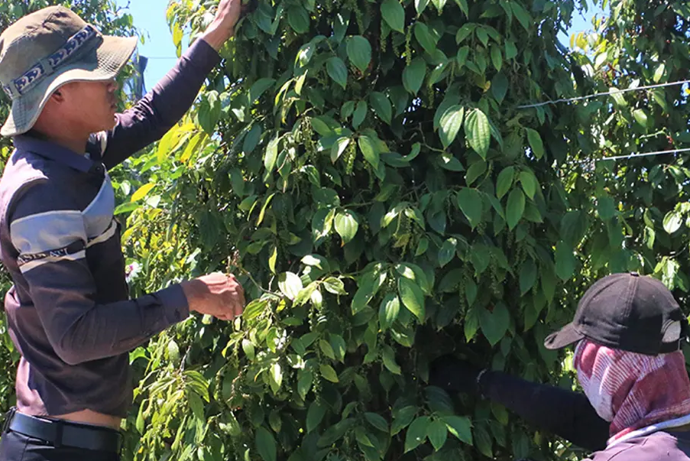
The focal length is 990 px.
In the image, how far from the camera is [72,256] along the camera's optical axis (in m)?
2.21

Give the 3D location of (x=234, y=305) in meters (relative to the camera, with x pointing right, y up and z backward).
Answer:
(-0.26, -0.18, -2.34)

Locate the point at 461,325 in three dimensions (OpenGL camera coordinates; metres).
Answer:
(0.30, -0.25, -2.56)

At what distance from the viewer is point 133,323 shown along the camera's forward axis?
218 centimetres

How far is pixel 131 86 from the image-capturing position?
4374 mm

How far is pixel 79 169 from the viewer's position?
2.35 meters

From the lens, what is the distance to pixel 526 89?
8.10 feet

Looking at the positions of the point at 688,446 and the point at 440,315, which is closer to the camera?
the point at 688,446

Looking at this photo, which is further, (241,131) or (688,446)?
(241,131)

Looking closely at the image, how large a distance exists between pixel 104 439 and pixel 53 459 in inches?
5.0

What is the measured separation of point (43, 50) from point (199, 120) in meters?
0.41

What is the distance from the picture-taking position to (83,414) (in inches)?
95.2

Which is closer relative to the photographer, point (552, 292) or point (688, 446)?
point (688, 446)

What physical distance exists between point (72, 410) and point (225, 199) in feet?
2.15

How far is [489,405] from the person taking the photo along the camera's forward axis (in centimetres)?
238

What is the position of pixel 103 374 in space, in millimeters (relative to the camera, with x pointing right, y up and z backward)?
(-585, -348, -2407)

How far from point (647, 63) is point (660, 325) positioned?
2.69 metres

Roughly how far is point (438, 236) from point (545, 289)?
30 cm

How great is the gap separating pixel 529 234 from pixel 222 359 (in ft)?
2.69

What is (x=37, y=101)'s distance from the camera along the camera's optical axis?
240 centimetres

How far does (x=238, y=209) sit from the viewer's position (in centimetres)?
257
